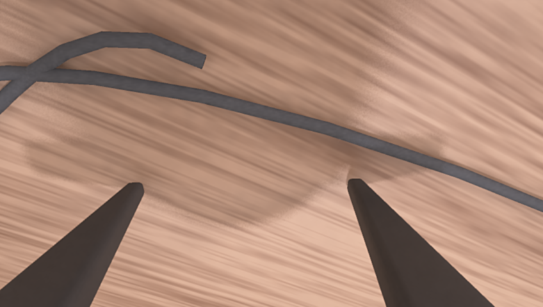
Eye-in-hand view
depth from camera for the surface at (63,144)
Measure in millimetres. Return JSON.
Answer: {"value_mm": 135}
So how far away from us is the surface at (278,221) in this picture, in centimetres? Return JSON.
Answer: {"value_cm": 15.7}
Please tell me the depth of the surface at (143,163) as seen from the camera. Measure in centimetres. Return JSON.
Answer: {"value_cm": 14.0}
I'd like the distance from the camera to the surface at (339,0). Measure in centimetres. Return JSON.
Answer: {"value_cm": 10.9}
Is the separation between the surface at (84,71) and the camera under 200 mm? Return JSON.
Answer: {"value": true}
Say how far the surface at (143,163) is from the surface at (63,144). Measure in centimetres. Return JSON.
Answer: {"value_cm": 3.2}
